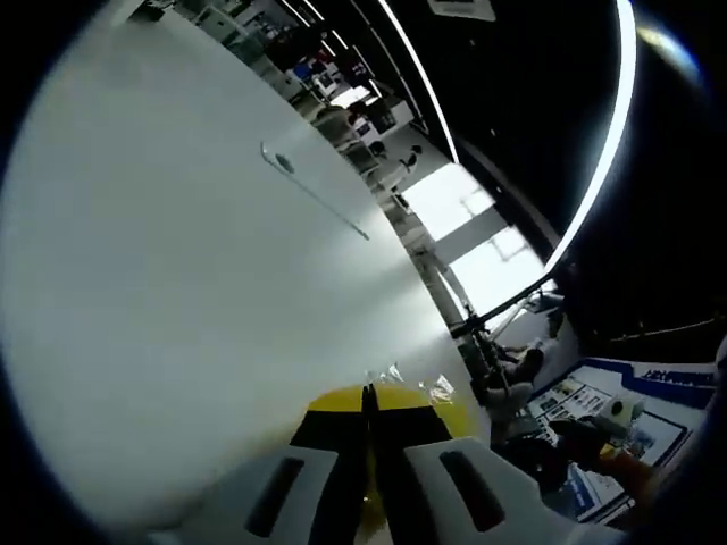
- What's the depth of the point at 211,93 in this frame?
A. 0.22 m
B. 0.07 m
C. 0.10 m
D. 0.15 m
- A. 0.22 m
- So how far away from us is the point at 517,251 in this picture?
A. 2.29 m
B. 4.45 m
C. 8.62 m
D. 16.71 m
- B. 4.45 m
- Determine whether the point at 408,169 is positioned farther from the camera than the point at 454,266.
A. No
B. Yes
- A. No
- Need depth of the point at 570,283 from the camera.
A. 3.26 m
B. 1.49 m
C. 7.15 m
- A. 3.26 m
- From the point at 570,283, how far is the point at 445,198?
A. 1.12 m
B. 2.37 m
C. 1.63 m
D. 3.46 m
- D. 3.46 m
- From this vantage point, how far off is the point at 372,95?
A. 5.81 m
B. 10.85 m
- A. 5.81 m
